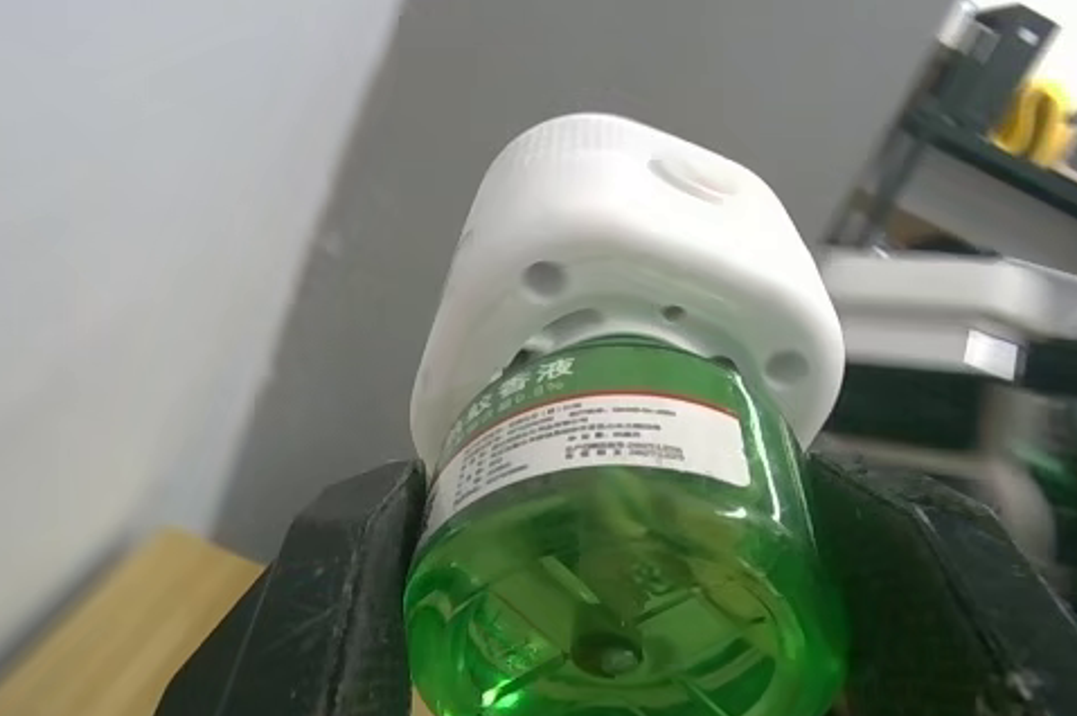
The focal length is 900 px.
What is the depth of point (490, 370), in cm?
10.6
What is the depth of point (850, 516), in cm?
8.3
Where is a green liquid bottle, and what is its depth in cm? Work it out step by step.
Pixel: (625, 615)
Edges: (406, 625), (810, 519)
Apparent size = sqrt((810 - 406)**2 + (625 - 519)**2) = 418 px
Physical size ~ 3.9 cm
Depth = focal length * physical size / apparent size = 900 * 3.9 / 418 = 8.4 cm
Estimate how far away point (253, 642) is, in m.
0.07
